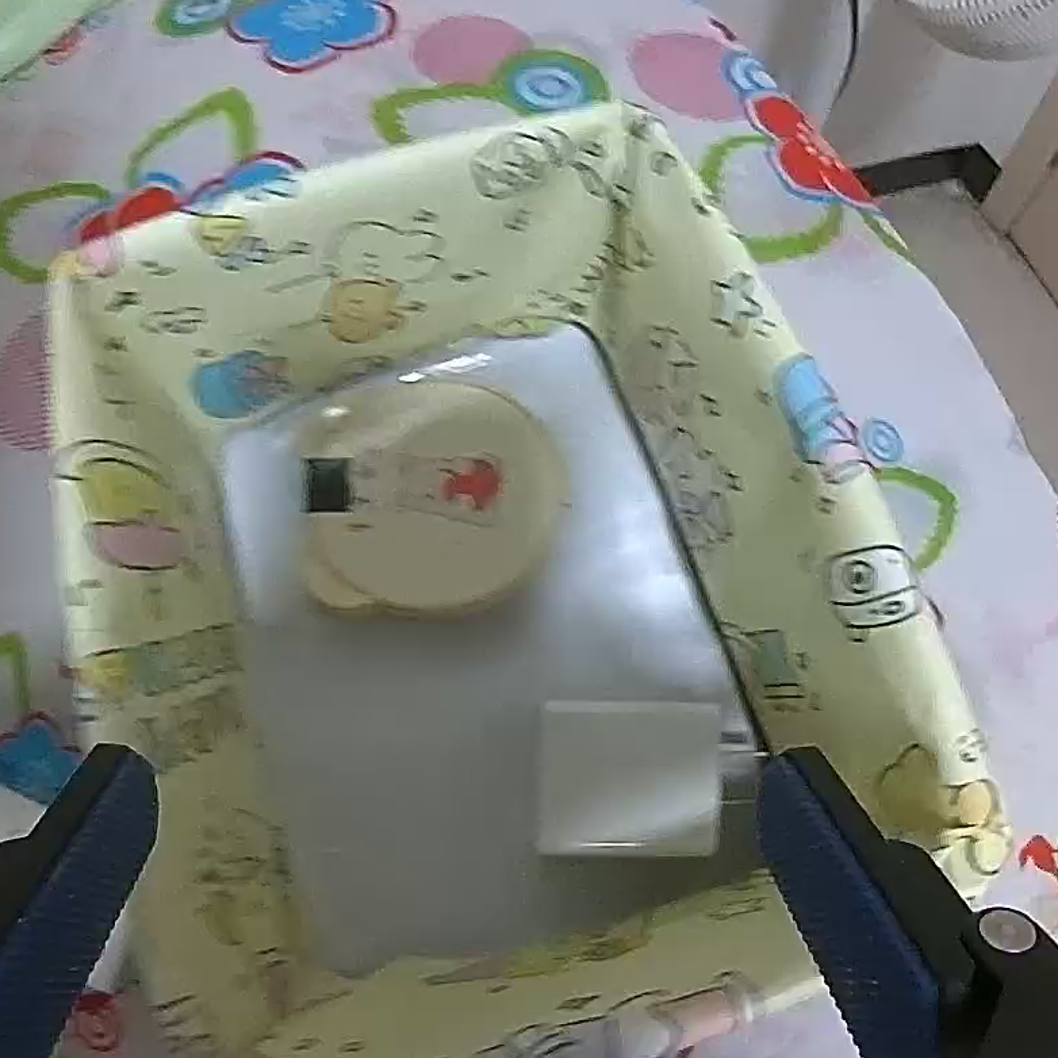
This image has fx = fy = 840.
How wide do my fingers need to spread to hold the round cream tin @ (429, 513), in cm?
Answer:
7.6 centimetres
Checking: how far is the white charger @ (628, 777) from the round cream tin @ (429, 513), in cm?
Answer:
9.2 centimetres
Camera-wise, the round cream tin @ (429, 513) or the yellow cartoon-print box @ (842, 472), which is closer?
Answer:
the yellow cartoon-print box
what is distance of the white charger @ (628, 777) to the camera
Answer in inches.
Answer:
7.7 inches
